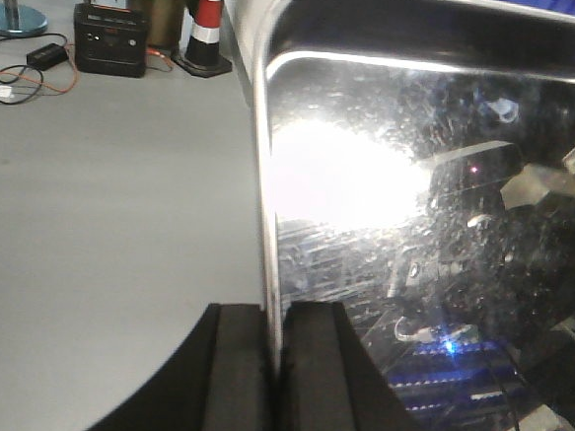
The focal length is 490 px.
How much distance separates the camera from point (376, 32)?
approximately 183 mm
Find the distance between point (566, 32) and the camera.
approximately 232 mm
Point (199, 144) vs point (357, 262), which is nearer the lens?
point (357, 262)
